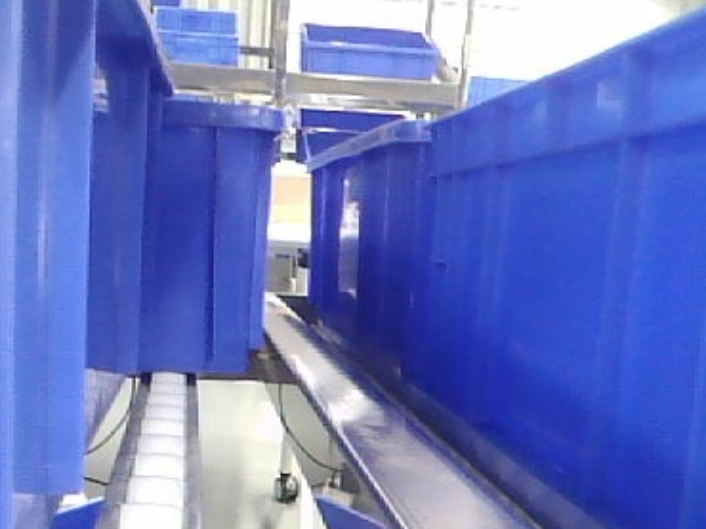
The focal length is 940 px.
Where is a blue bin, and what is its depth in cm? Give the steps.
Position in the image: (208, 188)
Opposite edges: (194, 370), (220, 104)
Size in pixels = √((220 − 194)² + (370 − 104)²) = 267 px
Actual size ≈ 17.8 cm
Distance from the camera = focal length × actual size / size in pixels = 940 × 17.8 / 267 = 62.7 cm
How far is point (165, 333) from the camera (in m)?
0.647
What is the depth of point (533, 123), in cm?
40.9
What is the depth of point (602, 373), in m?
0.351
